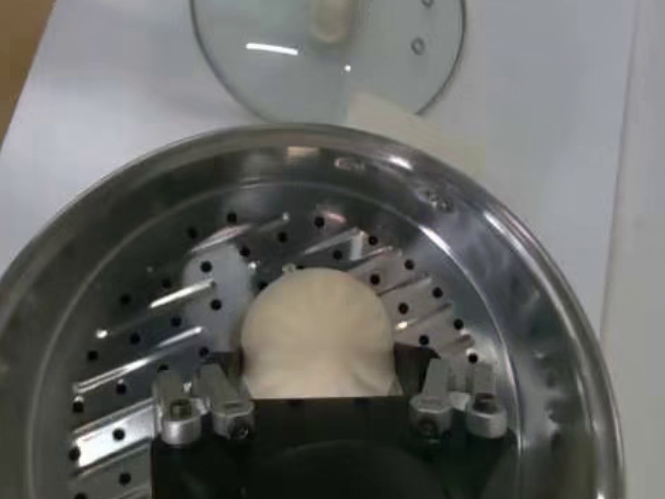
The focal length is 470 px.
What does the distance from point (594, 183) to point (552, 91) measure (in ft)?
0.36

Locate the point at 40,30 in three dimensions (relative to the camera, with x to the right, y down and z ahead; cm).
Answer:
(-78.4, -58.7, 120.9)

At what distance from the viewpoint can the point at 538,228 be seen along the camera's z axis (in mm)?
494

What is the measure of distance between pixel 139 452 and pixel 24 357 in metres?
0.08

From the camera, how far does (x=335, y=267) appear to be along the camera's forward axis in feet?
0.96

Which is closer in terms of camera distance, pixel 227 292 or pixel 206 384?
pixel 206 384

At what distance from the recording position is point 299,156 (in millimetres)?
257

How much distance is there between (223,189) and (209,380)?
13.4cm

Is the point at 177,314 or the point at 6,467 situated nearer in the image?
the point at 6,467

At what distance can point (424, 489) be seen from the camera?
0.402ft

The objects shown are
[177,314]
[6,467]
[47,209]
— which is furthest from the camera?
[47,209]

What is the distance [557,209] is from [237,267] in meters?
0.37

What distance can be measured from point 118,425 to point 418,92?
1.332 feet

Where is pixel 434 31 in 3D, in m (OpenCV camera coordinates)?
(0.106, -0.228, 0.498)

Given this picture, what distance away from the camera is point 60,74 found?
42.8 centimetres

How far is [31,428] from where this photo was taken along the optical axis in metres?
0.24

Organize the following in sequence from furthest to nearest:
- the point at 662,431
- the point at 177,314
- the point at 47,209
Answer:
the point at 662,431 > the point at 47,209 > the point at 177,314

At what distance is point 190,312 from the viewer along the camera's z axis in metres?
0.27

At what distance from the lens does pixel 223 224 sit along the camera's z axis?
0.930 feet

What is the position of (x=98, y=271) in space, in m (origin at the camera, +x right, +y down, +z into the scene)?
(-0.132, 0.012, 0.256)

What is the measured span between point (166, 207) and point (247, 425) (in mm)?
158

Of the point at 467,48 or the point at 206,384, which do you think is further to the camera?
the point at 467,48

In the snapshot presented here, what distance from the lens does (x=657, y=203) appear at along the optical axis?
20.41 inches
